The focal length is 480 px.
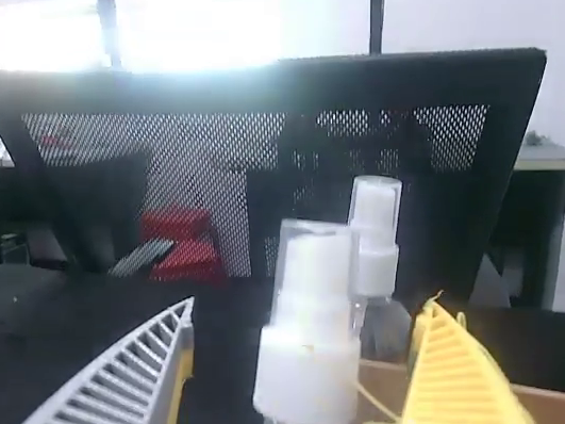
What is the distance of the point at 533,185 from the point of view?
1.675 metres

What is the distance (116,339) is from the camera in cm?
38.1

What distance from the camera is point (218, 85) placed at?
386 millimetres

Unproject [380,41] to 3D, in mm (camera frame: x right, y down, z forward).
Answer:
(398, -698, 2027)

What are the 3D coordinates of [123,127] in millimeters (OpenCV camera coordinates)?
(-140, -75, 422)

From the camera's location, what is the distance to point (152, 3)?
224.7 cm

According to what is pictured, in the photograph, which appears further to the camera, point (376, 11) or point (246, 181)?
point (376, 11)

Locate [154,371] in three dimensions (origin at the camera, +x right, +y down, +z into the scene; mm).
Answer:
(-26, 32, 96)

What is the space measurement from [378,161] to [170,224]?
0.722 feet

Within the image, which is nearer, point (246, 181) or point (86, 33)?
point (246, 181)

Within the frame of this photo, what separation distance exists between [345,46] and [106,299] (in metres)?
1.861

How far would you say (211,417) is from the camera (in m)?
0.289

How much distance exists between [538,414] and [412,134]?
0.836 ft

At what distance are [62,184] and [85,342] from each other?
18.7cm

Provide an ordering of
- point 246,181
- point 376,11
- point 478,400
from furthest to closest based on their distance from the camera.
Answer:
point 376,11
point 246,181
point 478,400

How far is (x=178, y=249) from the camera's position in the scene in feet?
1.696

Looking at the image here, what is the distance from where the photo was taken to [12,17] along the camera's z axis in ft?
7.898

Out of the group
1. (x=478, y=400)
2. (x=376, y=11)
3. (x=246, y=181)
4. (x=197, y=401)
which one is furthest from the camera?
(x=376, y=11)

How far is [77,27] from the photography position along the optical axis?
2378mm

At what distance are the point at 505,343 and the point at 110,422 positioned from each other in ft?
1.203

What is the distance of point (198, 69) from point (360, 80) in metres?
0.126

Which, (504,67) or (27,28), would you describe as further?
(27,28)

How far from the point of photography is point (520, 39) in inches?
75.13
